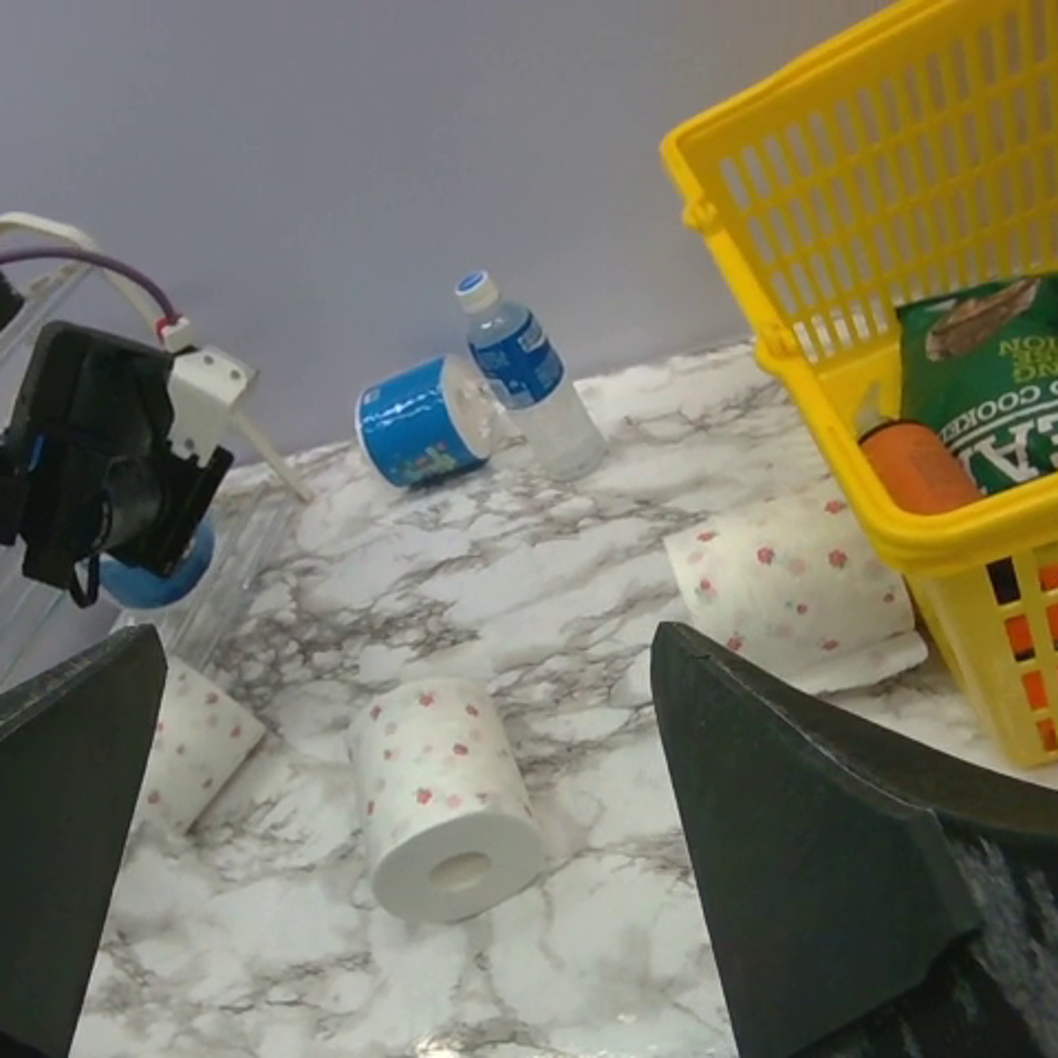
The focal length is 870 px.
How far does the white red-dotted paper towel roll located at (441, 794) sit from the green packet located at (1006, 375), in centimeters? about 43.0 cm
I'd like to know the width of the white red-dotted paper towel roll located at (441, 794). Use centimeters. about 10.1 cm
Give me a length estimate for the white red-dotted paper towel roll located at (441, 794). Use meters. about 0.149 m
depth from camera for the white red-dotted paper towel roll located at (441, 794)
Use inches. about 20.1 in
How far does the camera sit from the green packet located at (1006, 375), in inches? about 20.8 in
